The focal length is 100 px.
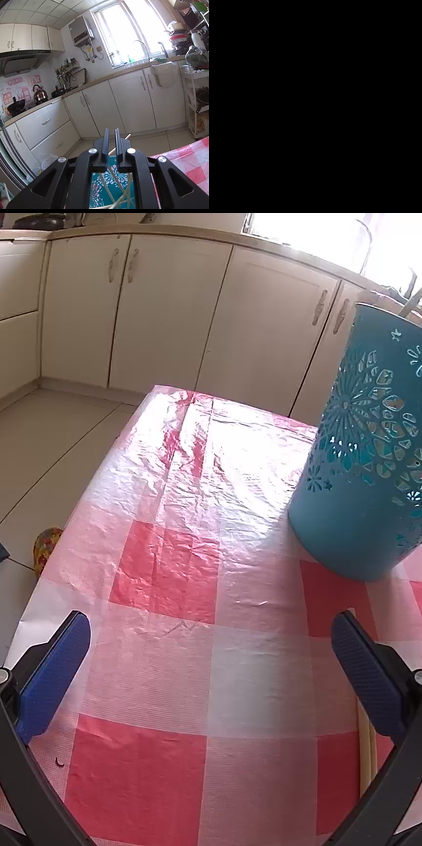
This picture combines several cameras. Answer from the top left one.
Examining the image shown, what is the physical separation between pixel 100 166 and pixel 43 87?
6.463ft

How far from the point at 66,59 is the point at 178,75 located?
1.830 meters

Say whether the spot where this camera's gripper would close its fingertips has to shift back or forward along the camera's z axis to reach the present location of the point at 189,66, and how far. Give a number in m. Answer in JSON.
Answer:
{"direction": "forward", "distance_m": 0.368}

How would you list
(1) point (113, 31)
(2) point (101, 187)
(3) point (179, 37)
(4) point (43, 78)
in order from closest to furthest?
(2) point (101, 187)
(3) point (179, 37)
(1) point (113, 31)
(4) point (43, 78)

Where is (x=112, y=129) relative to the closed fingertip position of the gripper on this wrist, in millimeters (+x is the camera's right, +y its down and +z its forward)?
(91, 265, 1071)

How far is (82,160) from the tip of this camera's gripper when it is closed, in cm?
7.0

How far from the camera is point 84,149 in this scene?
1240 millimetres

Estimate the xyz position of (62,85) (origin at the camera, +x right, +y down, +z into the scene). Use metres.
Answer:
(-0.802, -0.356, 1.733)

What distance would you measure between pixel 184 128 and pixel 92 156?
1.185 meters

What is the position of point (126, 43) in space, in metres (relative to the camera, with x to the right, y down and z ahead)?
(0.334, -0.964, 1.323)

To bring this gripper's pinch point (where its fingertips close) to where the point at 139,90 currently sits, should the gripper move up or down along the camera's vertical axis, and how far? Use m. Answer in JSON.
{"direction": "up", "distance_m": 0.178}

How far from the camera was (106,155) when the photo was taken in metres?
0.074

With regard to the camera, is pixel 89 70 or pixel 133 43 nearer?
pixel 133 43

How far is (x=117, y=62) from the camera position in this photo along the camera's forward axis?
4.853 feet

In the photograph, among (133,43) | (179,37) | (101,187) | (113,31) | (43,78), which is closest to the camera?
(101,187)

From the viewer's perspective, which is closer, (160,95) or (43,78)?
(160,95)

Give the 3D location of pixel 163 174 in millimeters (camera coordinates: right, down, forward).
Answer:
(38, 46, 43)

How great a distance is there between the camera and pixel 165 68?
64.0 centimetres

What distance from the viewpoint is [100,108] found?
116.6cm

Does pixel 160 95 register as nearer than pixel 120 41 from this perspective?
Yes

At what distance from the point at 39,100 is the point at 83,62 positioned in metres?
0.979

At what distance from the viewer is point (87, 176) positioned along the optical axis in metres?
0.050

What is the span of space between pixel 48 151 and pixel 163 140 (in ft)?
4.227

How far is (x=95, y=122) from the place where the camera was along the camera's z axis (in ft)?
4.144

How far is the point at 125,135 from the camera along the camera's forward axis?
1164 millimetres

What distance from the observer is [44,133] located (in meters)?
0.971

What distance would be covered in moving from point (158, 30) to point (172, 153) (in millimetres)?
1669
